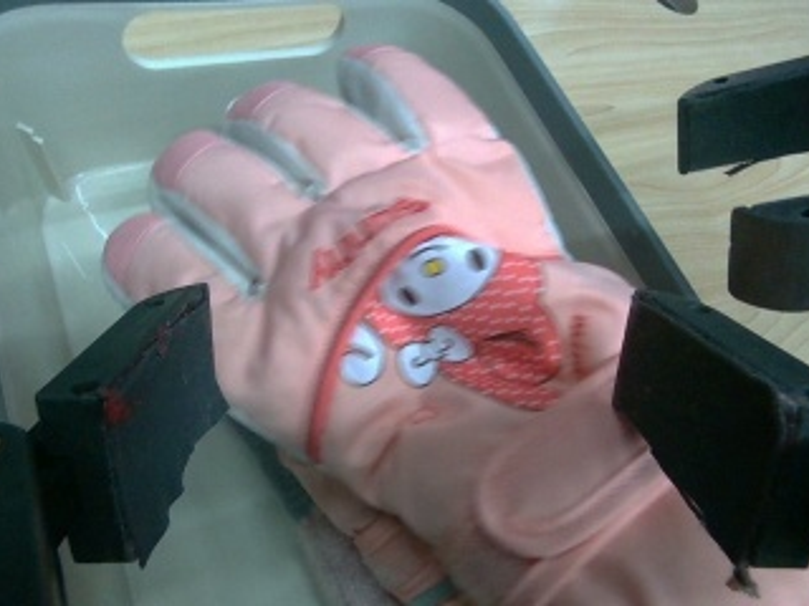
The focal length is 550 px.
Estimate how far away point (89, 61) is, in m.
0.186
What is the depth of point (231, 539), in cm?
18.6
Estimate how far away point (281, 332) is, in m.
0.109
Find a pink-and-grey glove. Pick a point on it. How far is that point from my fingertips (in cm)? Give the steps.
Where the fingertips would meet: pixel (413, 339), depth: about 11.4 cm
Pink-and-grey glove: pixel (420, 329), depth: about 12.0 cm
Forward = object depth - fingertip depth = 12.0 - 11.4 = 0.6 cm
Right of the fingertips: about 0.2 cm
Down from the fingertips: about -0.2 cm
Total distance = sqrt(forward^2 + right^2 + down^2) = sqrt(0.6^2 + 0.2^2 + (-0.2)^2) = 0.7 cm
